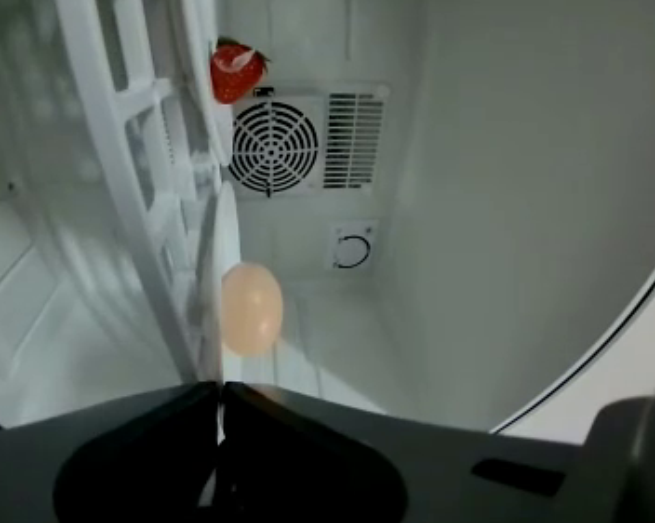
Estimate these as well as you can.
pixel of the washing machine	Washing machine not found.
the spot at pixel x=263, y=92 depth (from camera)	0.191m.
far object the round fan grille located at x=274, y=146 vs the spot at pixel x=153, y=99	The round fan grille located at x=274, y=146.
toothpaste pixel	Not in view.
